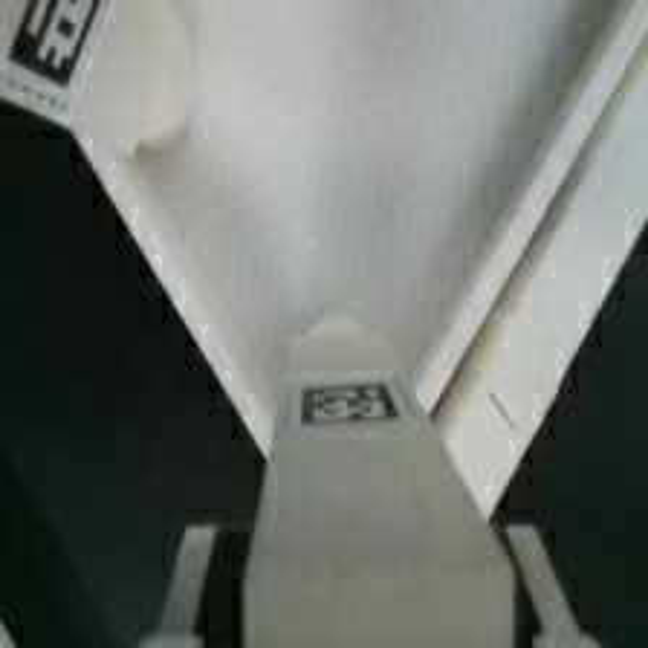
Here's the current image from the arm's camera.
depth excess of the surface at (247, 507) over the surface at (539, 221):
5 centimeters
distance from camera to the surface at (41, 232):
20 centimeters
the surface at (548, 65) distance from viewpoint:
18 centimeters
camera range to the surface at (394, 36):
18 centimeters
